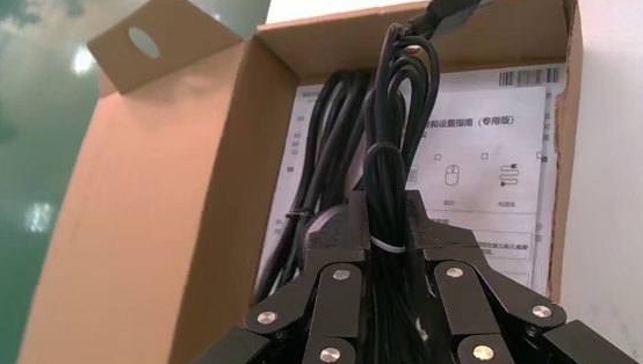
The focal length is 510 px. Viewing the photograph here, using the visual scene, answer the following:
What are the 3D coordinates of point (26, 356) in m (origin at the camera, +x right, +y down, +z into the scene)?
(-0.221, 0.132, 0.386)

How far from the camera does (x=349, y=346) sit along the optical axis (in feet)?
0.31

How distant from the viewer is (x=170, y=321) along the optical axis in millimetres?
258

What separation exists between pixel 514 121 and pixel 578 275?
0.272 feet

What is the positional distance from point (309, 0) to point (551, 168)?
0.22 m

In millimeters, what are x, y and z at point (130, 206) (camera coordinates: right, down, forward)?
(-123, 17, 335)

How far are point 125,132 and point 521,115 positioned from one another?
28.0cm

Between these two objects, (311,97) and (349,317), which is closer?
(349,317)

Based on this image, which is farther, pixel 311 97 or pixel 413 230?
pixel 311 97

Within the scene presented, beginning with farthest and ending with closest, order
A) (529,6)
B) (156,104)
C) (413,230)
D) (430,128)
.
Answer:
1. (156,104)
2. (430,128)
3. (529,6)
4. (413,230)

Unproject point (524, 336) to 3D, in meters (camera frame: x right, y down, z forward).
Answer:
(0.043, 0.033, 0.104)

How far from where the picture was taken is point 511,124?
25.5 centimetres

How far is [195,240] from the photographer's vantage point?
0.27 meters

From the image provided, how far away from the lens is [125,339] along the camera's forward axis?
284 millimetres

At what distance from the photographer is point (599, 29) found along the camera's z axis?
0.827 feet

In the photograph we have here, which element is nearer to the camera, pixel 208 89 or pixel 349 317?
pixel 349 317

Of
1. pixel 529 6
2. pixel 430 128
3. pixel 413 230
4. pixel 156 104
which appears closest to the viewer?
pixel 413 230

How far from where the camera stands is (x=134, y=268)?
305 millimetres

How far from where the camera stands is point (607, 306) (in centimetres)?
21.0

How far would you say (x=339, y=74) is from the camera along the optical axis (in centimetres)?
30.3

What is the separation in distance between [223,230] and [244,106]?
7.4cm

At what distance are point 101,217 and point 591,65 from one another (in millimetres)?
322

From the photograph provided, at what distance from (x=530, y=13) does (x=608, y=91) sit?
58 millimetres
